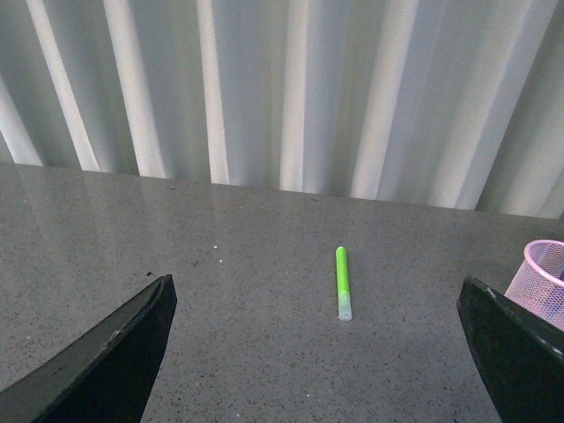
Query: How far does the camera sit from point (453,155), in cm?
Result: 64.3 cm
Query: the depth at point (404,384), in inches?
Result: 14.0 in
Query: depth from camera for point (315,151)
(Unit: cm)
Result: 65.8 cm
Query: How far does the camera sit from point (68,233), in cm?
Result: 56.2 cm
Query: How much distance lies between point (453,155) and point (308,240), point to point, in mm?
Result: 319 mm
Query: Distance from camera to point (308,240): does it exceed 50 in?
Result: No
